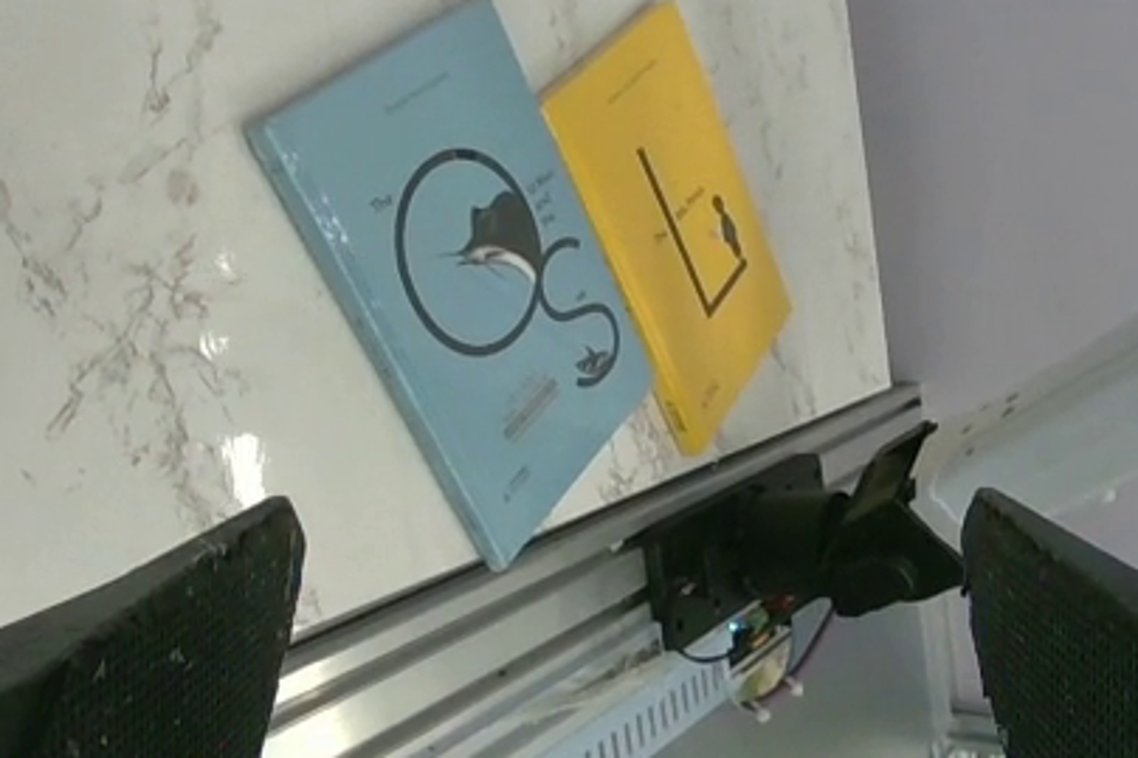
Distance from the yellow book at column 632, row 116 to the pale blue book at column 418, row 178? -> 0.164 m
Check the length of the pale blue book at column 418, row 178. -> 0.211 m
